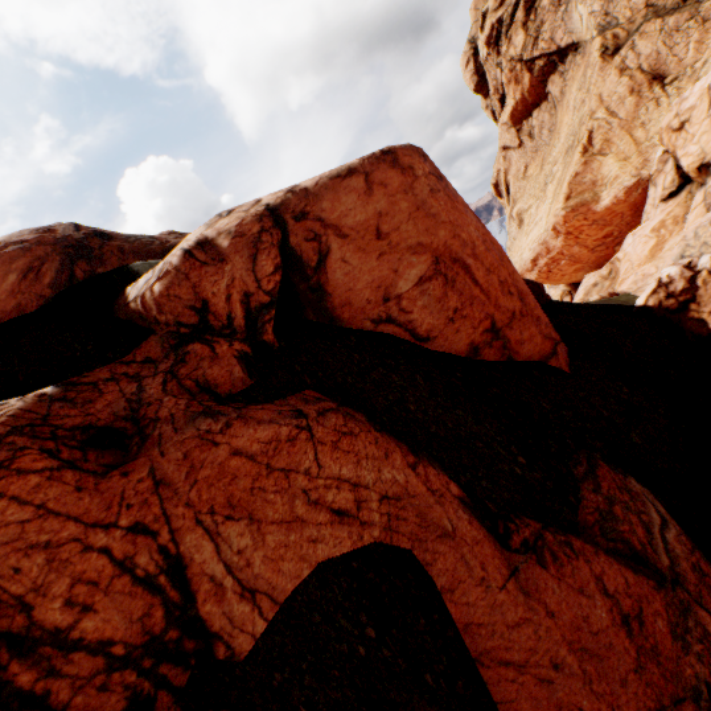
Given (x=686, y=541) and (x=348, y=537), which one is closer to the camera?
(x=348, y=537)

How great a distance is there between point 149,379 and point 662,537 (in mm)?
6981

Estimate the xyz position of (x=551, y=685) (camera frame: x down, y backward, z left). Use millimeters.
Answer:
(3308, -4174, -1966)

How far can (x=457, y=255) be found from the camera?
6969 mm

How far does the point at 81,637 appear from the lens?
3446 millimetres

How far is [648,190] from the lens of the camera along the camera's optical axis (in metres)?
24.5

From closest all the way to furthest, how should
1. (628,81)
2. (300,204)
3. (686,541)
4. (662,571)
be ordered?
(662,571), (686,541), (300,204), (628,81)

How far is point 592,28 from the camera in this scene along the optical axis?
88.3 ft

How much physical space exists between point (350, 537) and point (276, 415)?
166 centimetres

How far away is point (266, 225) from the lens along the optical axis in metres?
6.65

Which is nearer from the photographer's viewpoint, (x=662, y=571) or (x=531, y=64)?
(x=662, y=571)

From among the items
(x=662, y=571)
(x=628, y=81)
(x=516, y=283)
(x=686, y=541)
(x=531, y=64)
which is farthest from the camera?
(x=531, y=64)

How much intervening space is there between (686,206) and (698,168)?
220 cm

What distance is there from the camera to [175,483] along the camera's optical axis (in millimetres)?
4481

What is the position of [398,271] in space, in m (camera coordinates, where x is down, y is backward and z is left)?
(-1.35, -6.83, -0.69)

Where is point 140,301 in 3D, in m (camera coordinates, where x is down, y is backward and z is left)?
(-0.78, -6.18, 3.14)

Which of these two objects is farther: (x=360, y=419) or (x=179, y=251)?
(x=179, y=251)

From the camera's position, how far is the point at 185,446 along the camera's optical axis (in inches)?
186

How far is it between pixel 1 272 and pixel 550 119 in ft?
116

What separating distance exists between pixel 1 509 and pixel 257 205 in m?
5.49

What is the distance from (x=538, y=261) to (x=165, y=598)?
3234cm

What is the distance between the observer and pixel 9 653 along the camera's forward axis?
125 inches

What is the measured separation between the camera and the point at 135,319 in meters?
6.38
